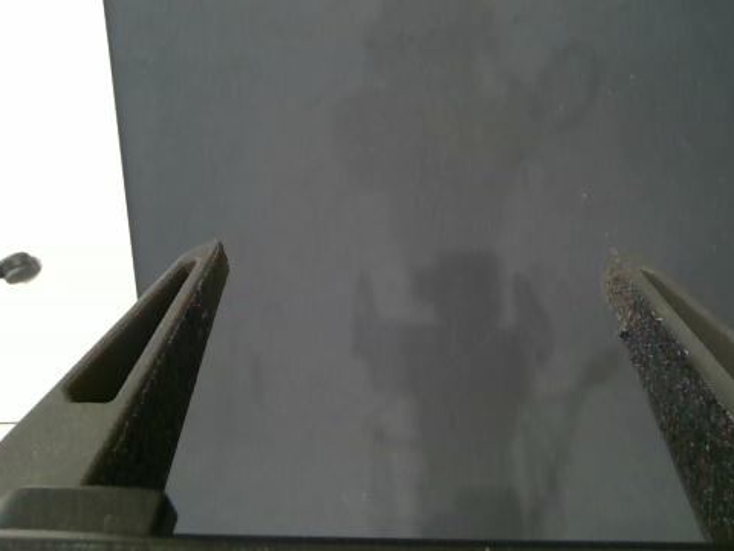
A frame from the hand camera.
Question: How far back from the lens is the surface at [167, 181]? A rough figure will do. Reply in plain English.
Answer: The depth at the surface at [167, 181] is 372 mm.

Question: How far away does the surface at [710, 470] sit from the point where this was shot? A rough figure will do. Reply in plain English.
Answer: The distance between the camera and the surface at [710, 470] comes out to 83 mm.

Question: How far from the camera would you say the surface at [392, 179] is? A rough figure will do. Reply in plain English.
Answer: The surface at [392, 179] appears at a camera distance of 342 mm.

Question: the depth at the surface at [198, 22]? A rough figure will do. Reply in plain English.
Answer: The distance between the camera and the surface at [198, 22] comes out to 360 mm.

